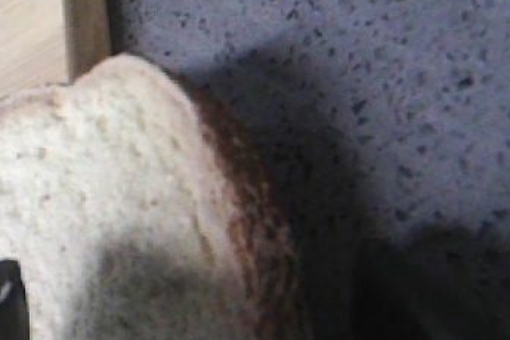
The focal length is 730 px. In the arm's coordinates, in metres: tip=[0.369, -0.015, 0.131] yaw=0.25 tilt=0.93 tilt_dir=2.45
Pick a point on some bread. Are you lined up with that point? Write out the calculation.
Bread: at (129, 213)
Going straight down, the gripper lands at: (202, 305)
Gap right in the picture ≈ -0.015 m
Gap up in the picture ≈ 0.017 m
Picture right, in the arm's axes = (cos(yaw), sin(yaw)) = (cos(0.25), sin(0.25)) = (0.969, 0.247)
Picture up, in the arm's axes = (-sin(yaw), cos(yaw)) = (-0.247, 0.969)
Move = gap right · picture right + gap up · picture up = -0.015 · (0.969, 0.247) + 0.017 · (-0.247, 0.969) = (-0.019, 0.013) m
New position = tip + move = (0.369, -0.015) + (-0.019, 0.013) = (0.350, -0.002) m
Length of the move = √((-0.019)² + 0.013²) = 0.023 m
Lined up (within 0.02 m)? 0.023 ≥ 0.02, so no
